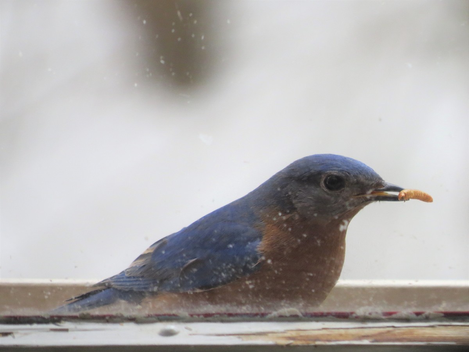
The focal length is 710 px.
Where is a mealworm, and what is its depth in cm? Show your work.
Pixel: (414, 195)
Edge pixels: (398, 194), (433, 198)
Size in pixels = √((433 − 398)² + (198 − 194)²) = 35 px
Real size ≈ 1.4 cm
Distance = focal length × real size ÷ size in pixels = 710 × 1.4 ÷ 35 = 28.4 cm
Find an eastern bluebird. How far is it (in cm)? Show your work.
Pixel: (253, 244)
Edge pixels: (53, 311), (401, 187)
Size in pixels = √((401 − 53)² + (311 − 187)²) = 369 px
Real size ≈ 15.2 cm
Distance = focal length × real size ÷ size in pixels = 710 × 15.2 ÷ 369 = 29.2 cm
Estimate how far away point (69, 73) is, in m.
0.33
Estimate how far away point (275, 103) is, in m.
0.32
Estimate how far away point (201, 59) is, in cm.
31.0
